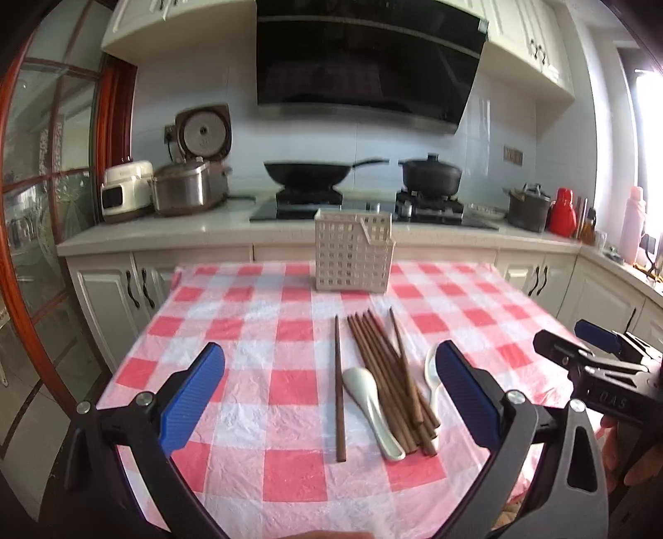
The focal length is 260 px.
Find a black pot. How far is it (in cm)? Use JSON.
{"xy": [429, 176], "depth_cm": 79.5}
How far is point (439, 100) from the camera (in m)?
0.855
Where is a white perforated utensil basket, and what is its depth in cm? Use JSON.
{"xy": [353, 242], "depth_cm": 46.0}
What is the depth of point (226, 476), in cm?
16.6
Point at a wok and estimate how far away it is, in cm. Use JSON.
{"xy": [302, 176], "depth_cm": 75.1}
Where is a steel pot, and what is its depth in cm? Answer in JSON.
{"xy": [187, 188], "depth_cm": 71.4}
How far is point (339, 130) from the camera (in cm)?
103.5
